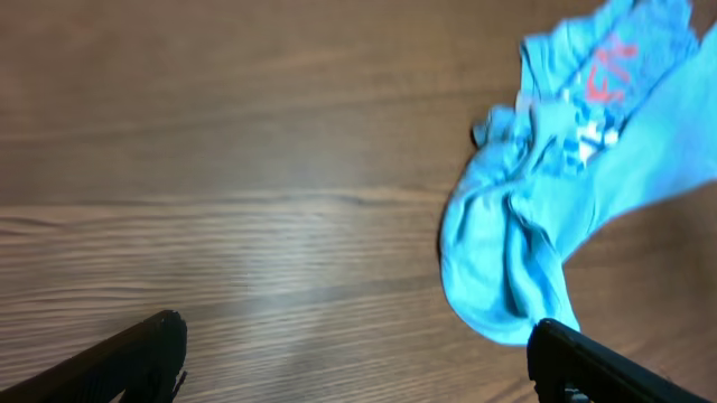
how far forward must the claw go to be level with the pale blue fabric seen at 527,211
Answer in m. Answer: 0.223
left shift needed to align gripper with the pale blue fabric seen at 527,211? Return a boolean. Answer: false
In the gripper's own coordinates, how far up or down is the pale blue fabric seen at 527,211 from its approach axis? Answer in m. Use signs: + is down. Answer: 0.080
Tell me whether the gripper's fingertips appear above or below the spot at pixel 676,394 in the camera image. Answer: above
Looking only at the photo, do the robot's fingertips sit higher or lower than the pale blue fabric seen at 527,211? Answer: lower
